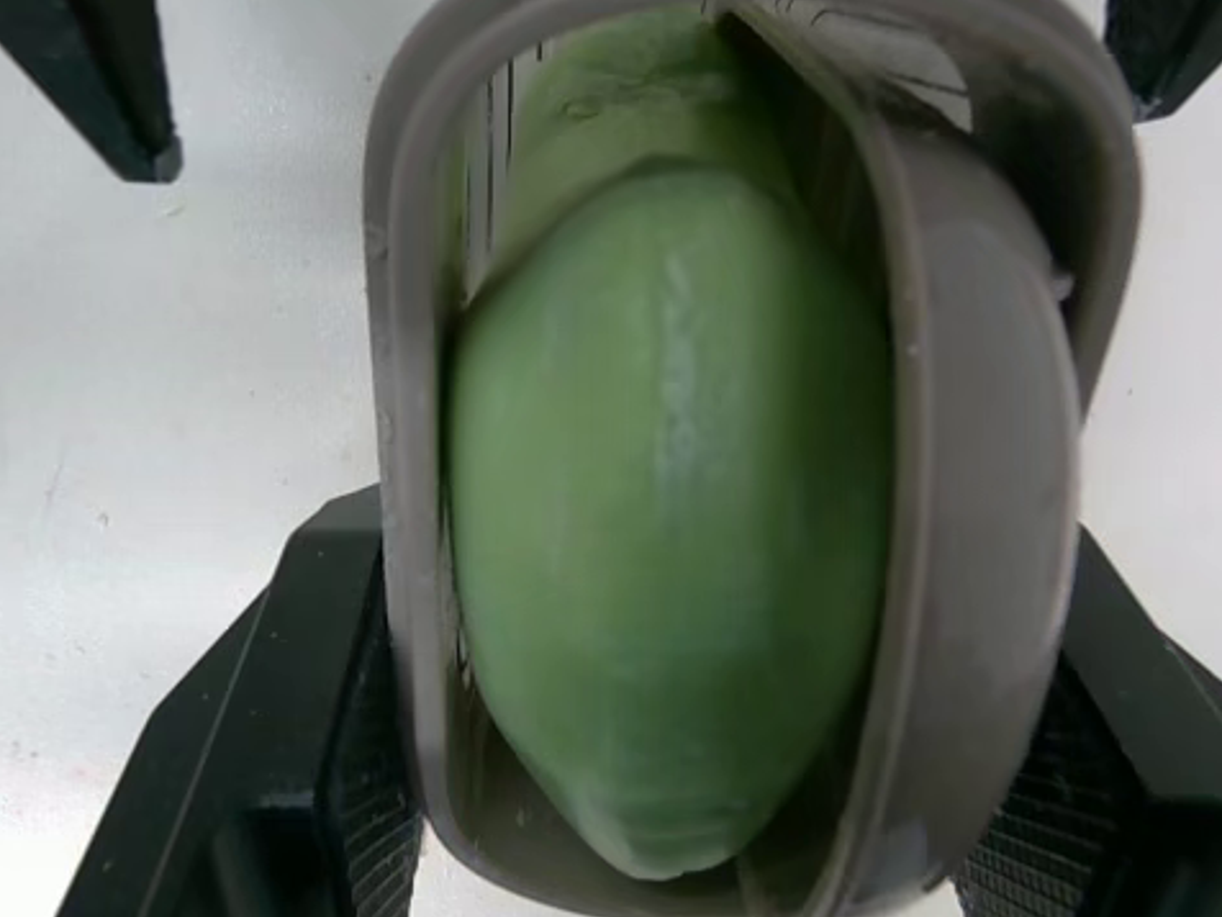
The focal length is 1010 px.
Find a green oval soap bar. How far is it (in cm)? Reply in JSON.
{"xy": [668, 461], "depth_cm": 5.5}
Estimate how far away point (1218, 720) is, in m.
0.062
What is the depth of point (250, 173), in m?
0.106
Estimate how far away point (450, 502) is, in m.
0.061
